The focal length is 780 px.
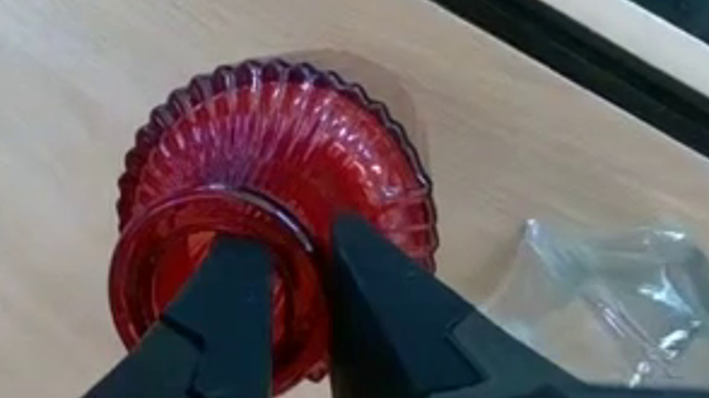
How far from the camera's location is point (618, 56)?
14.21 inches

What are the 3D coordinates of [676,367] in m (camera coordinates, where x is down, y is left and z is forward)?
(0.043, -0.082, 0.227)

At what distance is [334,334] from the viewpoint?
0.092 meters

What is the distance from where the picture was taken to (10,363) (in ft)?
0.766

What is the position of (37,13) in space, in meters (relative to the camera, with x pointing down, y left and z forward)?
(-0.059, 0.101, 0.232)

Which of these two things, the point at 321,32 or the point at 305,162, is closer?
the point at 305,162

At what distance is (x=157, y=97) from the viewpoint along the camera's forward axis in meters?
0.231

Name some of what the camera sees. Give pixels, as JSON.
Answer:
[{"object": "red vase", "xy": [273, 177]}]

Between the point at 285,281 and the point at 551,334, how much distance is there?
0.148 metres

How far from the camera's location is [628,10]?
36.8 centimetres

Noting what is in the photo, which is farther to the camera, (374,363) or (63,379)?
(63,379)

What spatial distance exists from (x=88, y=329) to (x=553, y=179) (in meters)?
0.142

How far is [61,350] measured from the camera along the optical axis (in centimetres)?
23.3

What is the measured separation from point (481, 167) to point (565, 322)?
47 millimetres

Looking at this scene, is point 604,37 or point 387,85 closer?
point 387,85

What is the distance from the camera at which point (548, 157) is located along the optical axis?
22.8 cm

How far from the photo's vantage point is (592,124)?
22.8cm

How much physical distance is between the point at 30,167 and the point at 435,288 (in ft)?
0.605
